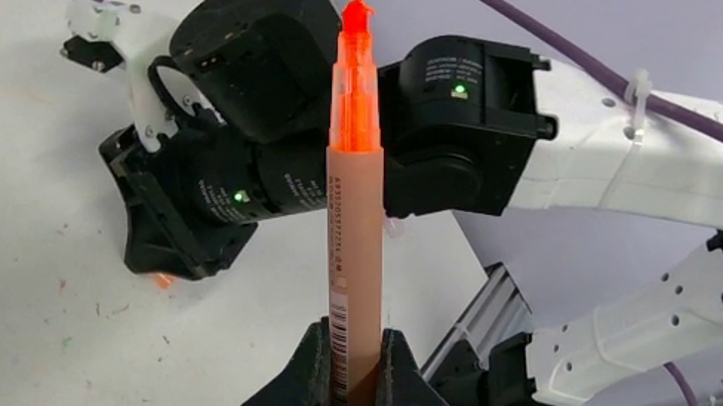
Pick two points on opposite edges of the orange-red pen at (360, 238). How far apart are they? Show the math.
Physical size ≈ 1.0 cm
Opposite edges: (327, 239), (381, 238)
Size in pixels = √((381 − 327)² + (239 − 238)²) = 54 px
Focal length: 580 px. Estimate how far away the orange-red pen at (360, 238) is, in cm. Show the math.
Depth = focal length × physical size / size in pixels = 580 × 1.0 / 54 = 10.7 cm
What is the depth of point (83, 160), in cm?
41.7
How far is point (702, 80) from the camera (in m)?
0.635
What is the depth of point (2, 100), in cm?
38.8
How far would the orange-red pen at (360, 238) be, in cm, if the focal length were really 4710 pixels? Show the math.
Depth = focal length × physical size / size in pixels = 4710 × 1.0 / 54 = 87.2 cm
